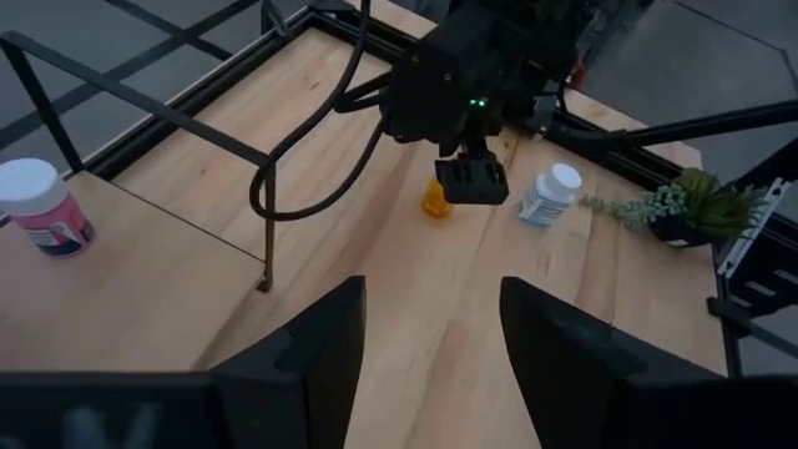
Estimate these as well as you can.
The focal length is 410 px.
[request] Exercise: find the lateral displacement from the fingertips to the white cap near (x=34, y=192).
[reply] left by 258 millimeters
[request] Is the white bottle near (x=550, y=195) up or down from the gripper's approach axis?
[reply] down
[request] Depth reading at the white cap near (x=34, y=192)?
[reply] approx. 269 millimeters
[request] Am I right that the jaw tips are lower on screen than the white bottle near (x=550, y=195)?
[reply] yes
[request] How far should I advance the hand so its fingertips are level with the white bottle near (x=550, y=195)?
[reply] approx. 380 millimeters
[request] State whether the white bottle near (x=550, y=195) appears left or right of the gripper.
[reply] right
